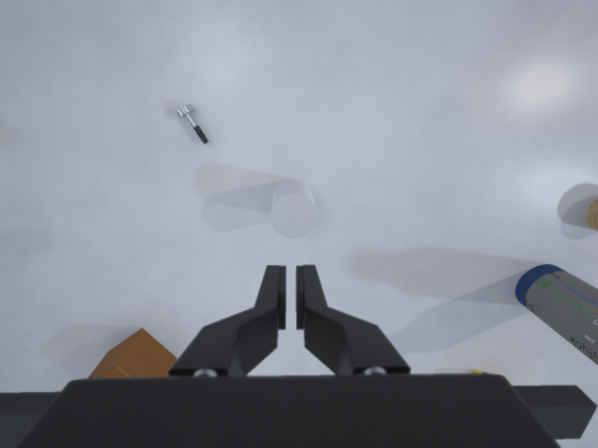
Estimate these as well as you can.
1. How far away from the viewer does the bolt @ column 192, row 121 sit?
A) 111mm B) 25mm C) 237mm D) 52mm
C
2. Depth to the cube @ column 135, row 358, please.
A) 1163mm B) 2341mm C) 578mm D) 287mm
D
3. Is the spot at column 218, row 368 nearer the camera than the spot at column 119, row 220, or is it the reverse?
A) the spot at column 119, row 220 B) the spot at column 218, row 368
B
